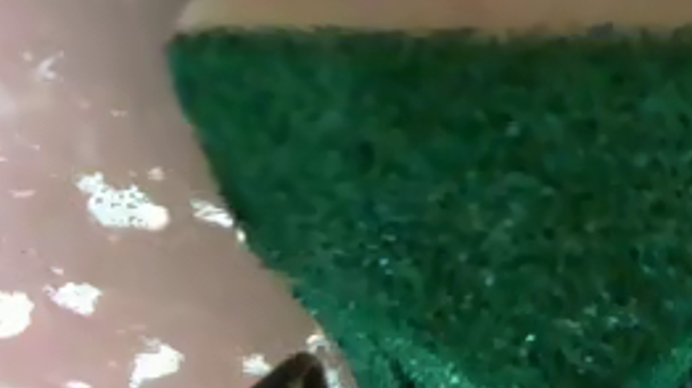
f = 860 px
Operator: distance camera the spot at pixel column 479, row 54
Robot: 6.6 centimeters
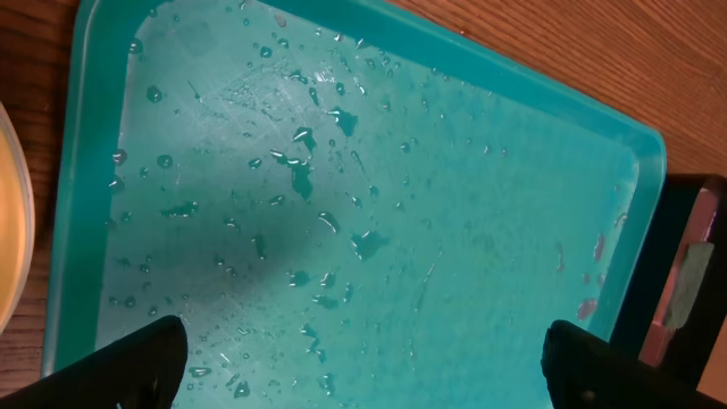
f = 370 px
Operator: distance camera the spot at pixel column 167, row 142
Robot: 14.6 centimeters
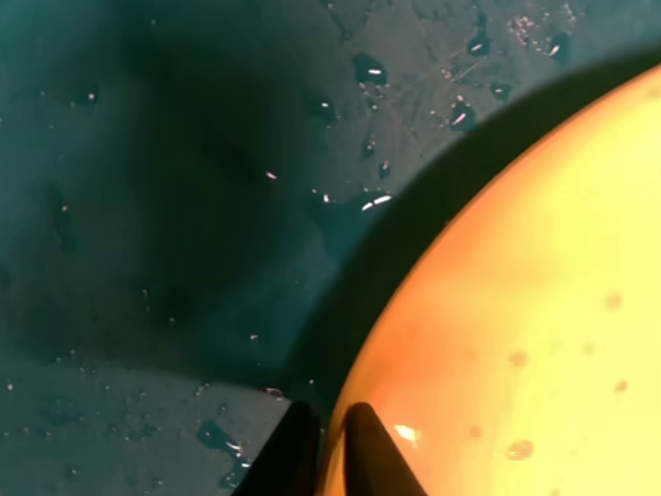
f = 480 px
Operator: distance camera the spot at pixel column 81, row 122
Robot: 8.8 centimeters
